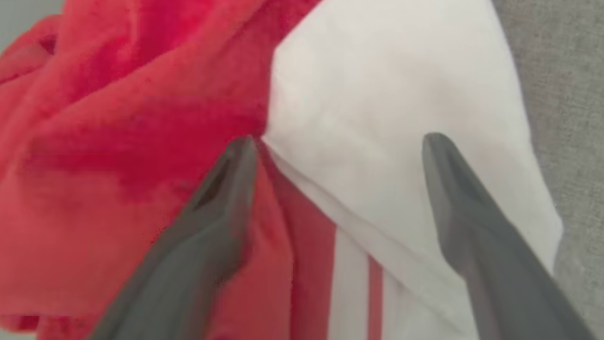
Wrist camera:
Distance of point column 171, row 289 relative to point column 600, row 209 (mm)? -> 129
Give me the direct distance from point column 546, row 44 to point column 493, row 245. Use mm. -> 86
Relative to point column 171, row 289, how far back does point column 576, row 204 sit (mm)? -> 56
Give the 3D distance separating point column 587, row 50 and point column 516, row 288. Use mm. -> 96
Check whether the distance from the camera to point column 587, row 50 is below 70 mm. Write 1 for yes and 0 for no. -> 0
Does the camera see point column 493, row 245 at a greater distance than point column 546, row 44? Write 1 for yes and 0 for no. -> 0
